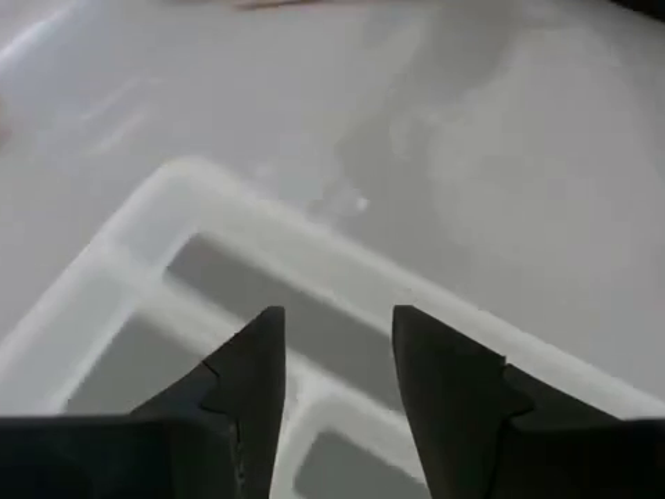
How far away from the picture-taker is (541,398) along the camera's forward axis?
2.61 inches

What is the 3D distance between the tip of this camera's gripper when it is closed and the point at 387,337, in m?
0.148

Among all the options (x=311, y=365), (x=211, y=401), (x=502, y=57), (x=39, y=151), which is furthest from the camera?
(x=502, y=57)

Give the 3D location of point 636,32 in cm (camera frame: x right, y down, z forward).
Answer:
(24.6, -17.6, 37.8)

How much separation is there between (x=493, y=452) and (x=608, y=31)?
0.423 m

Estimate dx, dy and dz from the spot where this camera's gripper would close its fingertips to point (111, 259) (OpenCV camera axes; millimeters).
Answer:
(-114, -15, 107)

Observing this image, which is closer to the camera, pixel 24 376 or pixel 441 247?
pixel 24 376

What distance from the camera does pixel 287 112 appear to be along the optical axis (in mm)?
317

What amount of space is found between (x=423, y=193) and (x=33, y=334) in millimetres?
234

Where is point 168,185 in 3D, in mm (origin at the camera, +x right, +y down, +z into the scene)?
(-91, -35, 242)

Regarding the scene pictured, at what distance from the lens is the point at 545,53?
1.185ft

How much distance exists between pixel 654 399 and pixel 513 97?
0.216 metres

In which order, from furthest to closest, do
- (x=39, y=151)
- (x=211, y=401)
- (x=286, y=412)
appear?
(x=39, y=151) → (x=286, y=412) → (x=211, y=401)

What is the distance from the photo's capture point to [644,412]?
249mm

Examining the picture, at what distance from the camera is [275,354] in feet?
0.273

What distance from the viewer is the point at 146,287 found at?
249 millimetres

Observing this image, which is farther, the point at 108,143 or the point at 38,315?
the point at 108,143

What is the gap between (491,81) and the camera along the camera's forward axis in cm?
34.4

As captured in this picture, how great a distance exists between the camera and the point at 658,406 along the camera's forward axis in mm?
252

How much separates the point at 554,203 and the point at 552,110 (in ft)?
0.263

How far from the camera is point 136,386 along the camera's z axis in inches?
9.03

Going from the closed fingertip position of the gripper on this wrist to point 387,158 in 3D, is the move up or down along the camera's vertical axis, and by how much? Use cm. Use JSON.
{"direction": "up", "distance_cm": 8.2}

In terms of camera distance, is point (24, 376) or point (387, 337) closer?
point (24, 376)

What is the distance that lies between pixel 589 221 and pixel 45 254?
0.342 metres

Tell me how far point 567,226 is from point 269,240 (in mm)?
192

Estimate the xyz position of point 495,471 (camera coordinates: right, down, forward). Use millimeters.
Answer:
(23, 32, 66)

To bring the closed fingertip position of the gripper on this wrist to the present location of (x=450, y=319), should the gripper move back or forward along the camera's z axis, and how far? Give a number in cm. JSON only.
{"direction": "forward", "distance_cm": 10.8}
